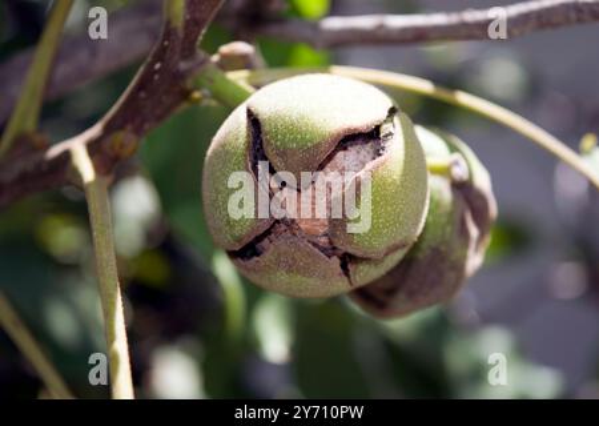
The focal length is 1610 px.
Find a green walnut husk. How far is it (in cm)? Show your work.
Pixel: (314, 147)
Endpoints: (280, 290), (354, 80)
Size in pixels = √((354 - 280)² + (290 - 80)²) = 223 px
Real size ≈ 4.8 cm
Distance = focal length · real size / size in pixels = 1610 · 4.8 / 223 = 34.7 cm
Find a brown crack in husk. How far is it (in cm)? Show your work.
Pixel: (326, 177)
Endpoints: (242, 269), (392, 108)
Size in pixels = √((392 - 242)² + (269 - 108)²) = 220 px
Real size ≈ 4.7 cm
Distance = focal length · real size / size in pixels = 1610 · 4.7 / 220 = 34.4 cm
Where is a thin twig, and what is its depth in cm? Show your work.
Pixel: (105, 273)
Endpoints: (81, 145), (127, 398)
Size in pixels = √((127 - 81)² + (398 - 145)²) = 257 px
Real size ≈ 5.3 cm
Distance = focal length · real size / size in pixels = 1610 · 5.3 / 257 = 33.2 cm
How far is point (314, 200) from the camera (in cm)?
34.2
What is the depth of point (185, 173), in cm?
44.6
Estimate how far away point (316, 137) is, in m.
0.34
